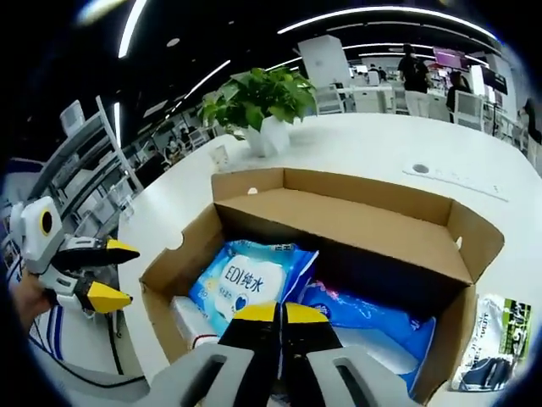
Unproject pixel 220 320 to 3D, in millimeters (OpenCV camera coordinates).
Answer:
(-62, 108, 160)

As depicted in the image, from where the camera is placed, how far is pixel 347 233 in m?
0.139

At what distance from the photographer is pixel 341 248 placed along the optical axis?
12.5cm

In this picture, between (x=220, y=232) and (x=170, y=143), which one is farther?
(x=170, y=143)

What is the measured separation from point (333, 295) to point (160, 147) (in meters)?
6.493

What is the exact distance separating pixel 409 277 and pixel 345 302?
0.188ft

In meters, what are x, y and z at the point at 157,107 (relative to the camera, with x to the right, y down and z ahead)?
(-3.879, -3.534, 3.923)

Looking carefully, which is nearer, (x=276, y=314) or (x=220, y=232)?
(x=276, y=314)

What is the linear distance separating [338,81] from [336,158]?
5.148 m

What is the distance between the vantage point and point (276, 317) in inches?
3.61

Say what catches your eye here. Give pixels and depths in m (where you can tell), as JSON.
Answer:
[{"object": "wipes pack", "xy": [246, 280], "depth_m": 0.164}, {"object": "small printed packet", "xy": [490, 352]}, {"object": "box", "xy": [356, 225]}]

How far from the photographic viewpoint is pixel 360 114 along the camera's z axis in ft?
2.423

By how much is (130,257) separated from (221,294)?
0.125 metres

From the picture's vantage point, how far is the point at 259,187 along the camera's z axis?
29.9cm

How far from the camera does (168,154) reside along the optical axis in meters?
4.516

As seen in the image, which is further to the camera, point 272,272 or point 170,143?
point 170,143

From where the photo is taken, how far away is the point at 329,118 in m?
0.801

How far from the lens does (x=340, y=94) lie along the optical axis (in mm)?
2431
